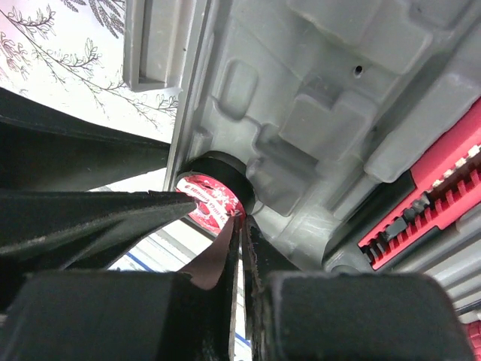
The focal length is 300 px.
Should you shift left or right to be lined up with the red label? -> Left
